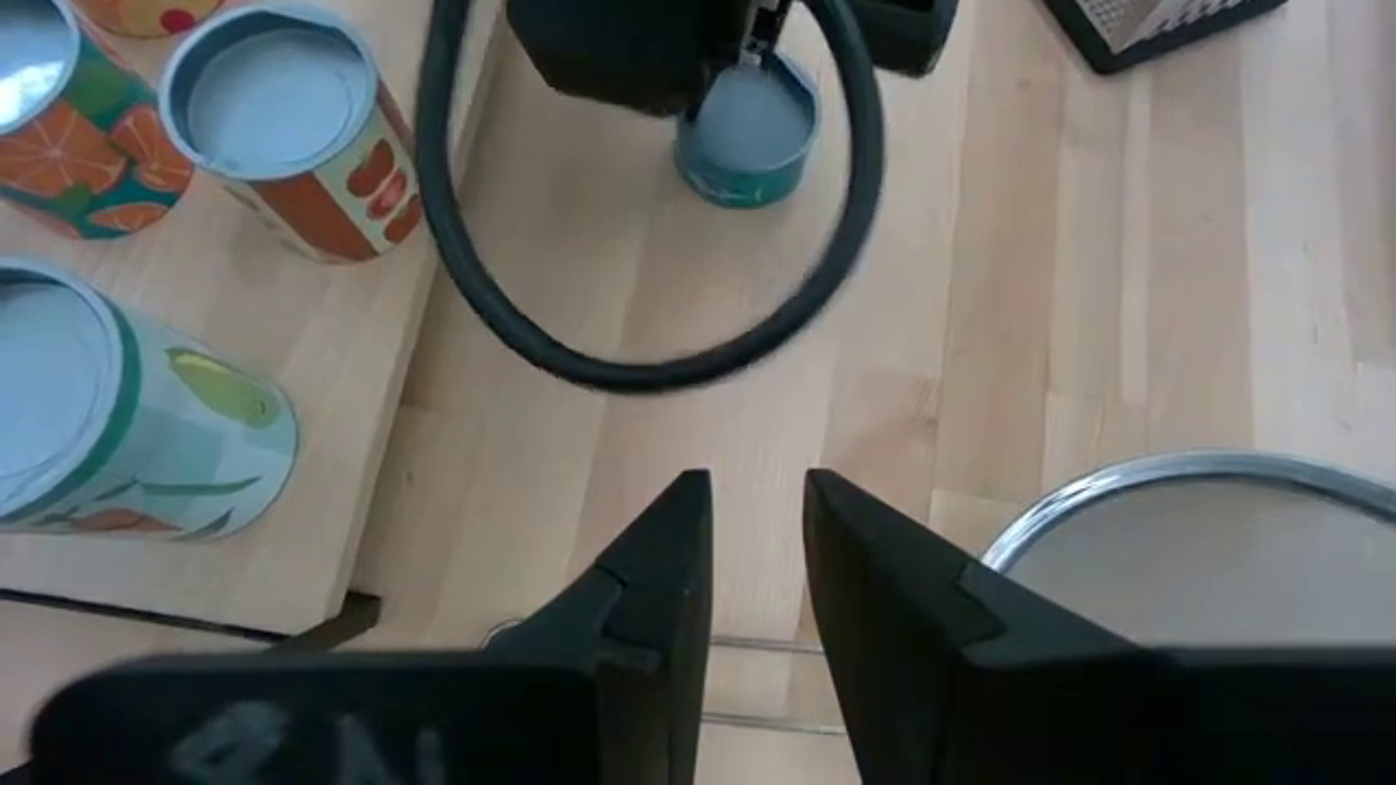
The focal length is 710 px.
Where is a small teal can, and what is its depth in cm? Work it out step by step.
Location: (744, 145)
Opposite edges: (700, 195), (806, 77)
Apparent size = sqrt((806 - 700)^2 + (195 - 77)^2) = 159 px
True size: about 6.6 cm
Depth = focal length * true size / apparent size = 710 * 6.6 / 159 = 29.5 cm
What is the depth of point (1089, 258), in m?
0.326
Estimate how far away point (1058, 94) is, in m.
0.350
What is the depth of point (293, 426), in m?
0.240
